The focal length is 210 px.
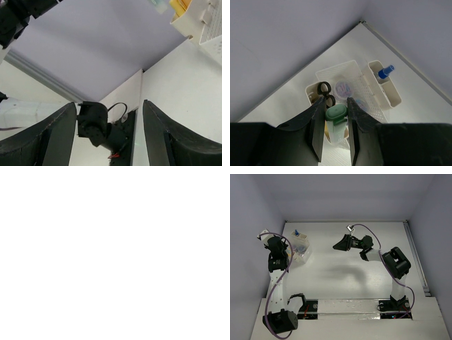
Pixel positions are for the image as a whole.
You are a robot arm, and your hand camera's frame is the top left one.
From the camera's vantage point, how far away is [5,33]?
1.212ft

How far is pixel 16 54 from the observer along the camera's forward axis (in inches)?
30.98

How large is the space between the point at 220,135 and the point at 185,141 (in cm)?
30.9

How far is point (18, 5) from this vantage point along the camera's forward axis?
0.346m

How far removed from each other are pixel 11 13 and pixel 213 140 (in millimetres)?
398

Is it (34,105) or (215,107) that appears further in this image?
(34,105)

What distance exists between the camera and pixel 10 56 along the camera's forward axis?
769mm

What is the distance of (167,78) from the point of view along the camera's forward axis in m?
0.572

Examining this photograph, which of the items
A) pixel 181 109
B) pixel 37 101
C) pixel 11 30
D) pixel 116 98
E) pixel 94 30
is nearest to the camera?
pixel 11 30

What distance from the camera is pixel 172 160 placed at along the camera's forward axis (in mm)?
70

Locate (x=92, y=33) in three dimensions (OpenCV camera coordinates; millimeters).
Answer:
(-58, -160, 671)

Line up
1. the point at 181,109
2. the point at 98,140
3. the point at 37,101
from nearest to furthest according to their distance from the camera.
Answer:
1. the point at 181,109
2. the point at 98,140
3. the point at 37,101

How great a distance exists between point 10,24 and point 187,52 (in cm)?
43.1

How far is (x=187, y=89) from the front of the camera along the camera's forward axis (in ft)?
1.547

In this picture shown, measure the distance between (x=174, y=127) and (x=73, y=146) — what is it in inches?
32.79

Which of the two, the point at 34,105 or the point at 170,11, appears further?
the point at 170,11

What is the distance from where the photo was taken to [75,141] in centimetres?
89.0

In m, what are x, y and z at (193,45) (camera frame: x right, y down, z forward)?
(0.222, -0.099, 0.551)

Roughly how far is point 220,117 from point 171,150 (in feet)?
1.089

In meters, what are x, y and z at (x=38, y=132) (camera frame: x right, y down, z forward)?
(-0.031, 0.021, 0.090)

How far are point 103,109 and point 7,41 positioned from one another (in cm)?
26.1

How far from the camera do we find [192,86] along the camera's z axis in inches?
18.24

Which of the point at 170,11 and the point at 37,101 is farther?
the point at 37,101
